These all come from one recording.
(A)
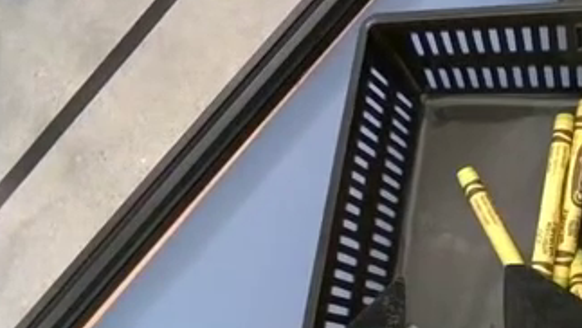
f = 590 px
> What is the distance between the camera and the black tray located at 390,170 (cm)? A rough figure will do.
26
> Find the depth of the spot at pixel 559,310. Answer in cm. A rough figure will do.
8
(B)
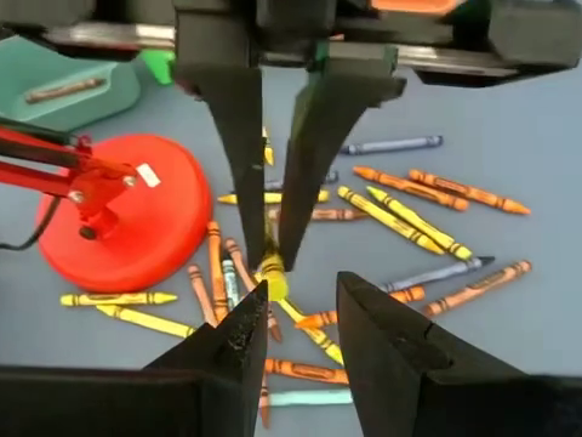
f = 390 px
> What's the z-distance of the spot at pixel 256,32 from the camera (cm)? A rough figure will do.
13
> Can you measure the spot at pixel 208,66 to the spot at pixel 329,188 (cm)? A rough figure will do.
23
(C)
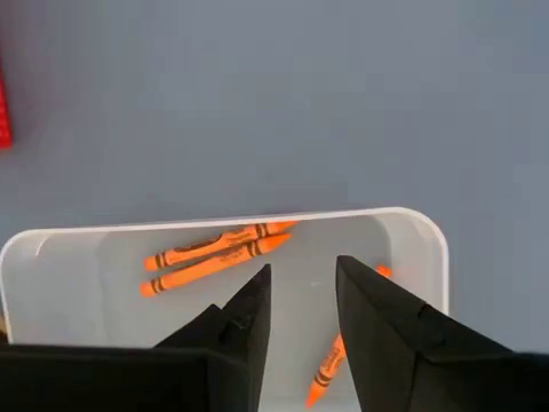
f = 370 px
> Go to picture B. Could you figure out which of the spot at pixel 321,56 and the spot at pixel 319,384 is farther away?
spot at pixel 319,384
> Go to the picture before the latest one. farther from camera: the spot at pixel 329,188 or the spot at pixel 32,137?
spot at pixel 329,188
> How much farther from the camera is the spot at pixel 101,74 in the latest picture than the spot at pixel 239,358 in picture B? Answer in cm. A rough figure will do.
15
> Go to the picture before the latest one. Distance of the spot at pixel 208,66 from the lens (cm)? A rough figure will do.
12
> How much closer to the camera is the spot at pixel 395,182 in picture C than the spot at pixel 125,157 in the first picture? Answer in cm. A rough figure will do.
136
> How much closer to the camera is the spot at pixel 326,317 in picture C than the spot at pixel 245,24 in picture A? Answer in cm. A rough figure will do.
131
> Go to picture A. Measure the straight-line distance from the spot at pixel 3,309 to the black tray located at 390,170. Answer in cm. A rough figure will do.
157
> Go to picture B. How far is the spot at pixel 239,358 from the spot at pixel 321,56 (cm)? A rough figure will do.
10
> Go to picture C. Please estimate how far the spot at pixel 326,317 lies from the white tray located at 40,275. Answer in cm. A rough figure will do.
15
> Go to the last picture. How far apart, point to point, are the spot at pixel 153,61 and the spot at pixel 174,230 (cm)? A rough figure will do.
10
